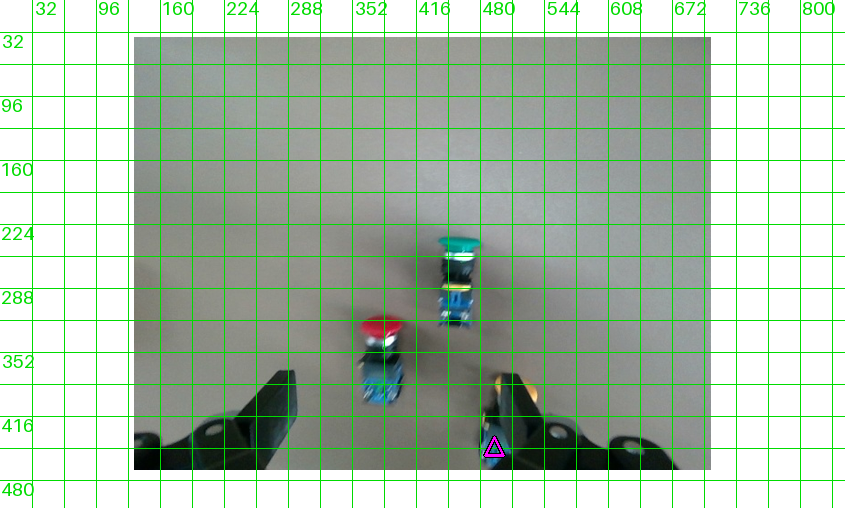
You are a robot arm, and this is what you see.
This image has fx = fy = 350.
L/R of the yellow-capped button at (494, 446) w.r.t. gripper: Right
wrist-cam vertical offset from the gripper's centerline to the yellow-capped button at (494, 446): 13 centimeters down
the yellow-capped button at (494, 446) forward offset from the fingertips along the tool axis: 14 centimeters
